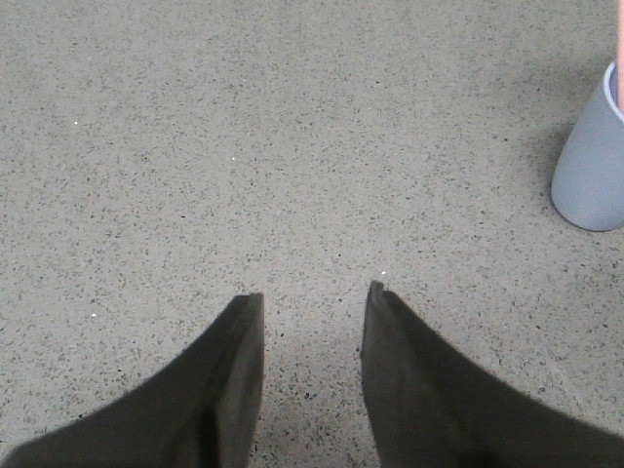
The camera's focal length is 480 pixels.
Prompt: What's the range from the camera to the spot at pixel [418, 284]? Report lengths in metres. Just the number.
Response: 0.316

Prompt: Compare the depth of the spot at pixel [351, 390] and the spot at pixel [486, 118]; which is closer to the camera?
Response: spot at pixel [351, 390]

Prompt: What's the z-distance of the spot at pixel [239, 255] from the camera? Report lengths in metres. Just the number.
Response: 0.328

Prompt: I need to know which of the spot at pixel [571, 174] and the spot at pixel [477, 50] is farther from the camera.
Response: spot at pixel [477, 50]

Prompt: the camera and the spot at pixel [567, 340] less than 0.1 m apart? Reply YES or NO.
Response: NO.

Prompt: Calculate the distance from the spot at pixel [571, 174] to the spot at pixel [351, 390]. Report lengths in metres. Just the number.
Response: 0.193

